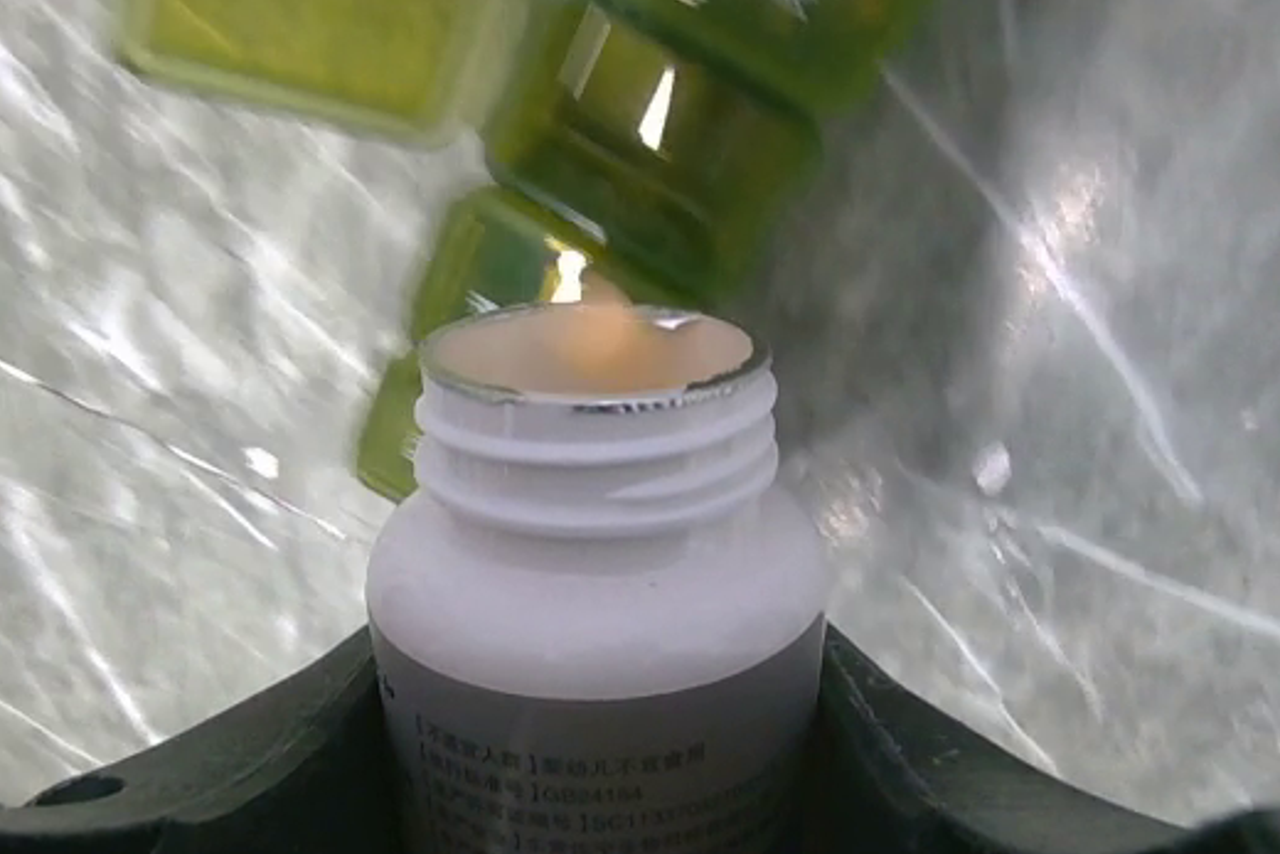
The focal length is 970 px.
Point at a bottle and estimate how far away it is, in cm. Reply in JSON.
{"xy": [599, 577], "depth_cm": 8.7}
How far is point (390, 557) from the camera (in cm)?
9.7
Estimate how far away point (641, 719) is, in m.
0.09
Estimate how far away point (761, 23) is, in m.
0.11
